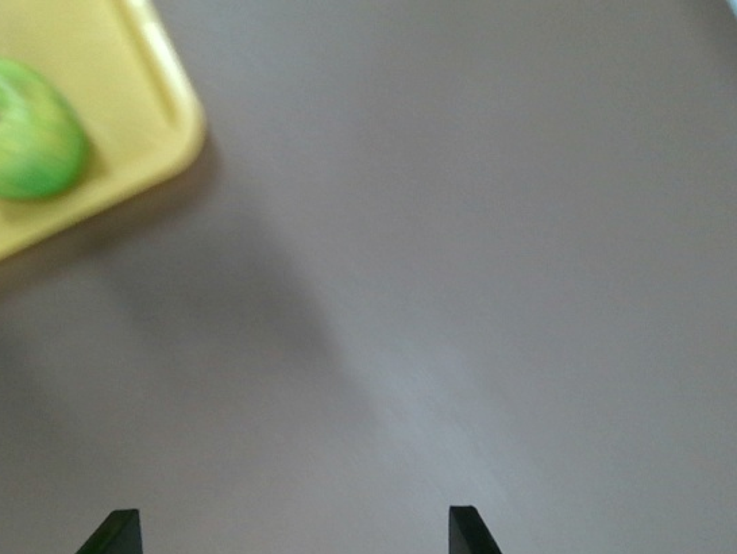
<question>For alignment with the tray at 105,50, how should the TCP move sideways and vertically in the tool frame?</question>
<answer>14.4 cm to the left, 22.8 cm up</answer>
<question>For alignment with the apple, how should the TCP move sideways and vertically in the tool frame?</question>
<answer>17.2 cm to the left, 15.6 cm up</answer>
<question>How far in the gripper's pointing direction does the apple lie beyond the fingertips?</question>
<answer>15.0 cm</answer>
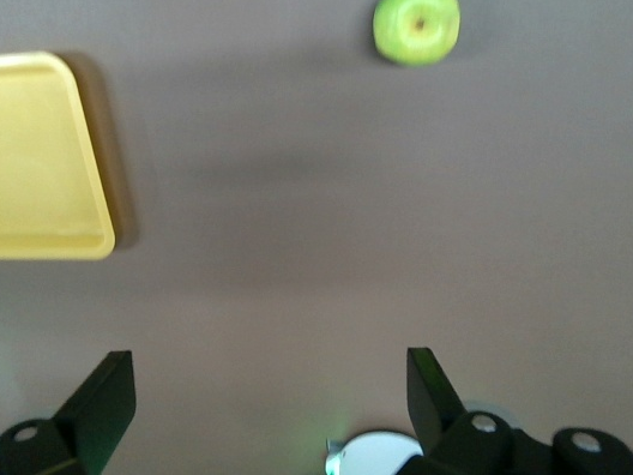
<question>For alignment with the apple, how should the TCP move sideways and vertically in the tool frame?</question>
<answer>11.6 cm to the right, 18.1 cm up</answer>
<question>How far in the gripper's pointing direction does the apple lie beyond the fingertips?</question>
<answer>26.9 cm</answer>
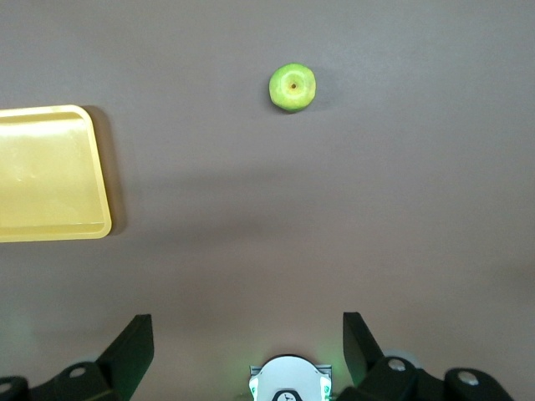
<question>For alignment with the apple, how should the TCP move sideways and vertically in the tool frame?</question>
<answer>5.3 cm to the right, 20.8 cm up</answer>
<question>How far in the gripper's pointing direction does the apple lie beyond the fingertips?</question>
<answer>38.6 cm</answer>
